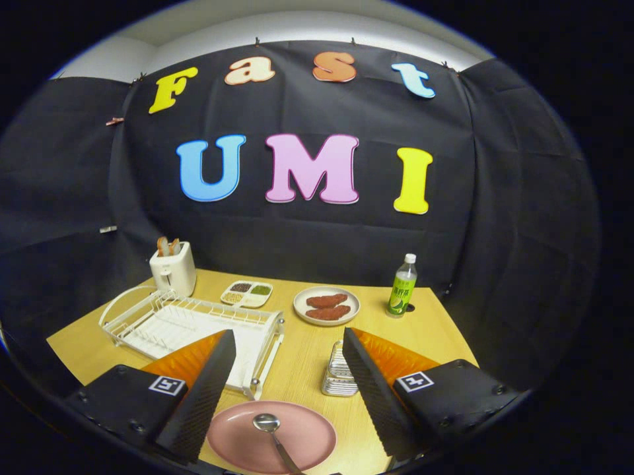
The white toaster located at x=173, y=268 has a depth from the camera of 544 millimeters.
Looking at the divided snack tray located at x=248, y=295 and the green bottle located at x=401, y=285, the one further back is the divided snack tray.
The camera's distance to the table located at x=437, y=330 comes out to 496 millimeters.
The real-world distance between the table located at x=437, y=330 and the small metal basket located at x=338, y=378 is approximately 372 millimeters.
The distance between the lens and the small metal basket located at x=338, y=378 is 293 millimeters.
